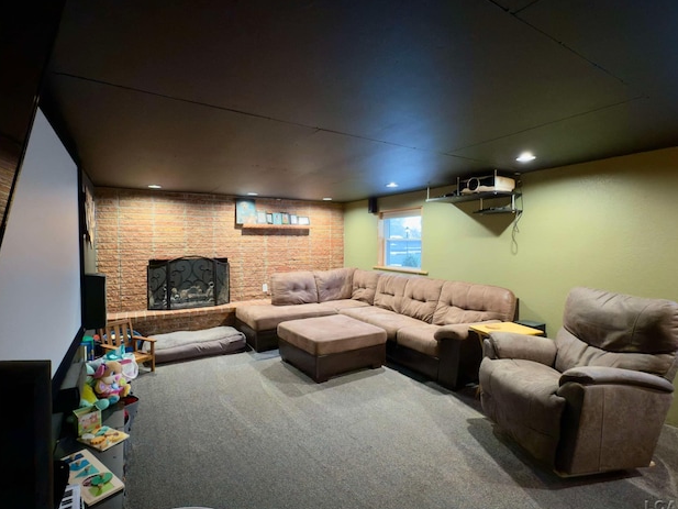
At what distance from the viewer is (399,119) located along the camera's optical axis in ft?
6.60

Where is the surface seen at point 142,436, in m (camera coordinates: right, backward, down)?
(-1.40, -2.49, 1.30)

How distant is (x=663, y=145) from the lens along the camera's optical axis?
99.1 inches

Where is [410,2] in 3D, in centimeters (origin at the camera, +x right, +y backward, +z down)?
(21, -102, -75)

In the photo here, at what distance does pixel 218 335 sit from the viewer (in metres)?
4.39

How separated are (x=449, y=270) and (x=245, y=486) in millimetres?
3360

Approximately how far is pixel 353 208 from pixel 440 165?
9.96 feet

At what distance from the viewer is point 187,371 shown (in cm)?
376

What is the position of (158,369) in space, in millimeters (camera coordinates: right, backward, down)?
(-1968, -3798, 1262)

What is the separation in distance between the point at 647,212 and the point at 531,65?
2.14 m

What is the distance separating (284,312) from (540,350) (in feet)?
9.83

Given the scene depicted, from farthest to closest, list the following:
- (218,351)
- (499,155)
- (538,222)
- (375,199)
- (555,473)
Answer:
1. (375,199)
2. (218,351)
3. (538,222)
4. (499,155)
5. (555,473)

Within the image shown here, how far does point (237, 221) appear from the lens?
536 centimetres

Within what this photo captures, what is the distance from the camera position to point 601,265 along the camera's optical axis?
9.78 ft

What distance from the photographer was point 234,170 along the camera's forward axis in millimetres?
3504

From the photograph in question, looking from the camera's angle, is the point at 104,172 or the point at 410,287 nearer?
the point at 104,172

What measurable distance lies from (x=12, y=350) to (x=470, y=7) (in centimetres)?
184

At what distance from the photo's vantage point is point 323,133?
2.29 m

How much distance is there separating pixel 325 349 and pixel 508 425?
67.2 inches

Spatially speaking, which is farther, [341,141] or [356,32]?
[341,141]

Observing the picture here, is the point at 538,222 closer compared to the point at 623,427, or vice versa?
the point at 623,427

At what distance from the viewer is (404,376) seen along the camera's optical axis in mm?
3596

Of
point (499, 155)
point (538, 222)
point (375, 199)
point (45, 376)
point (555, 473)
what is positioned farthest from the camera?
point (375, 199)
